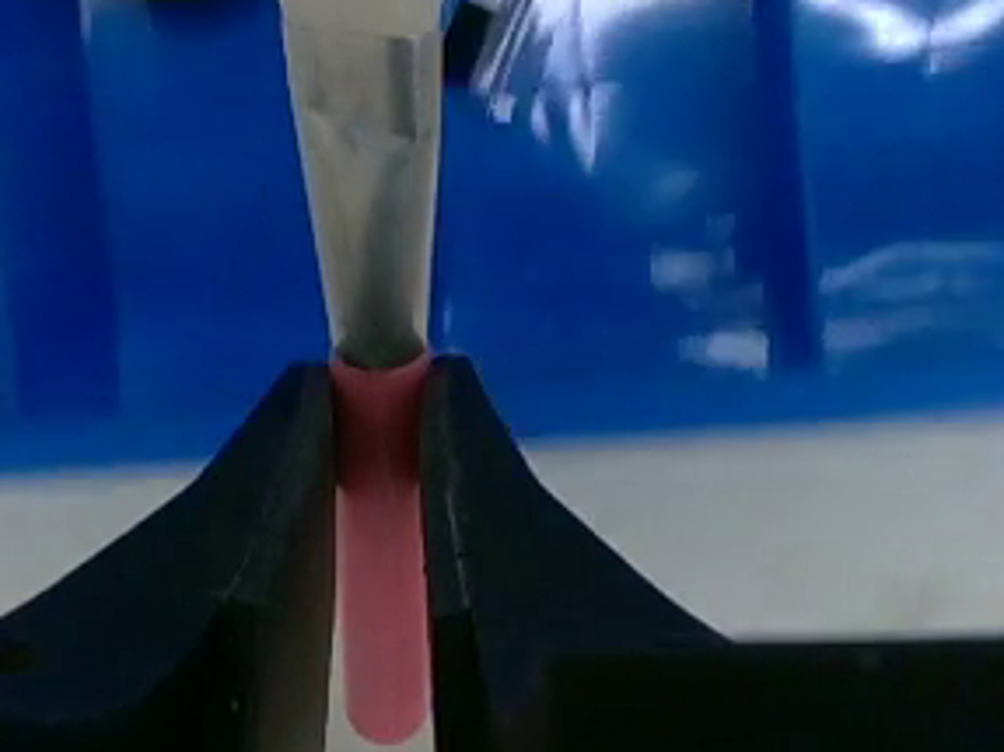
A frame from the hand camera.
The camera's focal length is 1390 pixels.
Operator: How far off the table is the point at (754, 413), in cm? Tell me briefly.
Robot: Its height is 7.7 centimeters.
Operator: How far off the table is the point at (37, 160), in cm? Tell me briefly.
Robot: It's 3.1 centimeters up.
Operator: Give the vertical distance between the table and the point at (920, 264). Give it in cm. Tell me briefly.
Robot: Its height is 0.0 centimeters.
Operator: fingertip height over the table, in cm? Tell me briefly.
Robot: I'd estimate 18.1 centimeters.
